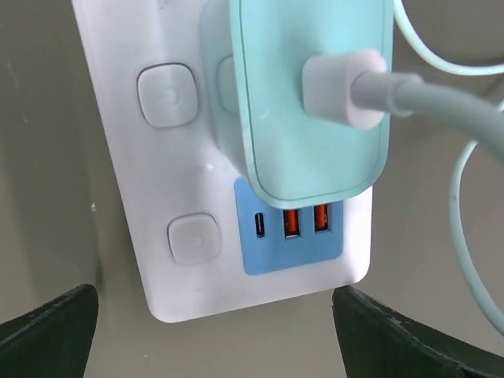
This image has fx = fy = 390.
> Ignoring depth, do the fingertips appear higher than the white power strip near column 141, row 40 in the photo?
No
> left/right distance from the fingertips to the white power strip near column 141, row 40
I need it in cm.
Left: 1.8 cm
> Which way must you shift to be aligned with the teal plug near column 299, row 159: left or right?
Right
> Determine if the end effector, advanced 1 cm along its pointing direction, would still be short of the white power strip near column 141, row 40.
Yes
